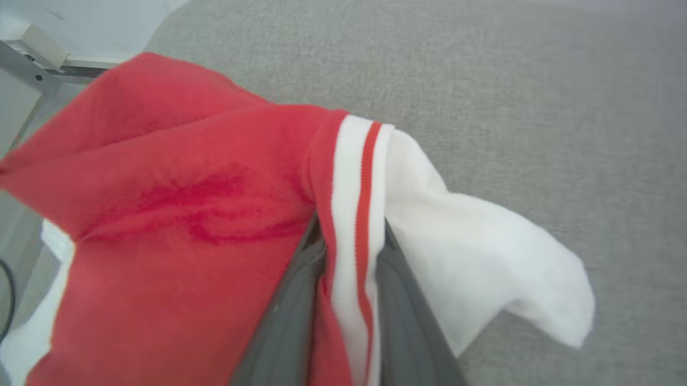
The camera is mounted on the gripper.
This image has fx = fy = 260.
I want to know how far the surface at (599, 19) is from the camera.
Maybe 18.0 cm.
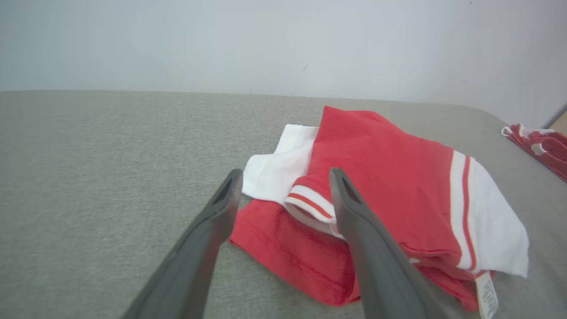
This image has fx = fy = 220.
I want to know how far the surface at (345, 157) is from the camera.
Maybe 17.5 cm.
